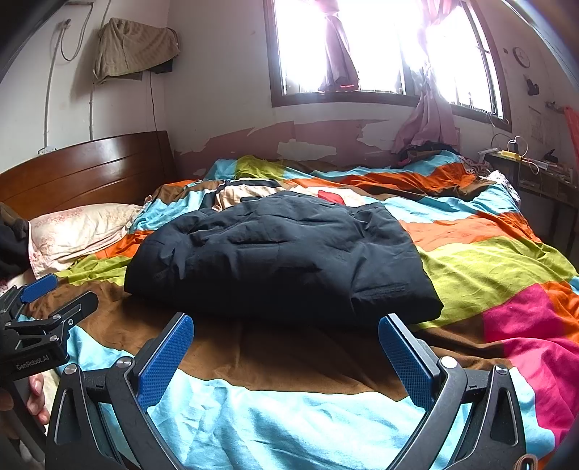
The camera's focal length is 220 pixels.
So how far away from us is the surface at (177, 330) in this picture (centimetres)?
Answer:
9.4 centimetres
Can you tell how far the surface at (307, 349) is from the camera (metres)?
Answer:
0.260 metres
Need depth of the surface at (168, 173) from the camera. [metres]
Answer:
1.454 metres
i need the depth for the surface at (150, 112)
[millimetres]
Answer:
1198 millimetres
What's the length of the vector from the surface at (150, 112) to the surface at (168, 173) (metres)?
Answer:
0.535 metres
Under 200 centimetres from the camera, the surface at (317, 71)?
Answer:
yep
